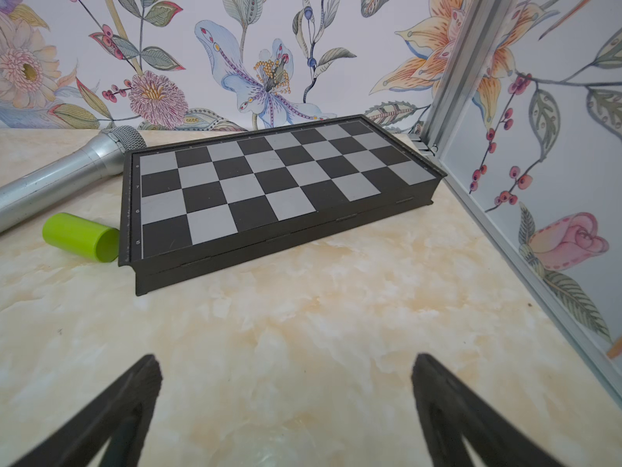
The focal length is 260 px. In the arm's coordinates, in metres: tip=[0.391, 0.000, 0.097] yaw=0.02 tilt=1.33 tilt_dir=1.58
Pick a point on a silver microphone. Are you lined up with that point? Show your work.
Silver microphone: pixel (26, 201)
Spot straight below the gripper: (281, 440)
Error right in the picture ≈ -0.251 m
Error up in the picture ≈ 0.162 m
Picture right, in the arm's axes = (cos(yaw), sin(yaw)) = (cos(0.02), sin(0.02)) = (1.000, 0.020)
Picture up, in the arm's axes = (-sin(yaw), cos(yaw)) = (-0.020, 1.000)
Move = error right × picture right + error up × picture up = -0.251 × (1.000, 0.020) + 0.162 × (-0.020, 1.000) = (-0.254, 0.157) m
Target = tip + move = (0.391, 0.000) + (-0.254, 0.157) = (0.137, 0.157) m
Distance to move = √((-0.254)² + 0.157²) = 0.299 m
Lined up (within 0.02 m)? 0.299 ≥ 0.02, so no
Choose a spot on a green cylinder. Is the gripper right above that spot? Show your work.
Green cylinder: pixel (73, 234)
Spot straight below the gripper: (281, 440)
Error right in the picture ≈ -0.182 m
Error up in the picture ≈ 0.123 m
Picture right, in the arm's axes = (cos(yaw), sin(yaw)) = (cos(0.02), sin(0.02)) = (1.000, 0.020)
Picture up, in the arm's axes = (-sin(yaw), cos(yaw)) = (-0.020, 1.000)
Move = error right × picture right + error up × picture up = -0.182 × (1.000, 0.020) + 0.123 × (-0.020, 1.000) = (-0.184, 0.119) m
Target = tip + move = (0.391, 0.000) + (-0.184, 0.119) = (0.207, 0.119) m
Distance to move = √((-0.184)² + 0.119²) = 0.219 m
Lined up (within 0.02 m)? 0.219 ≥ 0.02, so no
